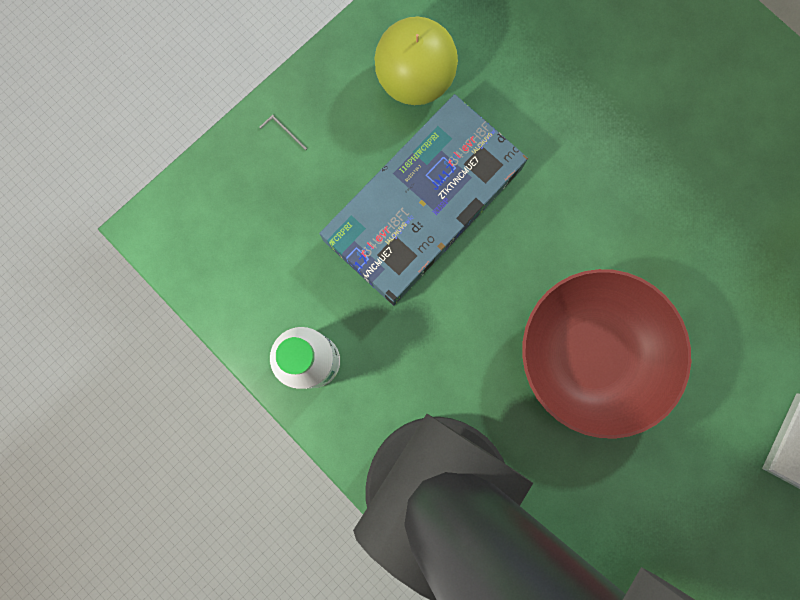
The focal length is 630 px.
- How wide does the bowl measure (centimetres)?
- 15.4cm
- I'm curious how wide the box is. Use centimetres.
- 9.9cm
- What's the span of the box along its longest direction (centimetres)?
- 19.4cm
- Say the depth of the bottle. Use centimetres.
- 50.7cm
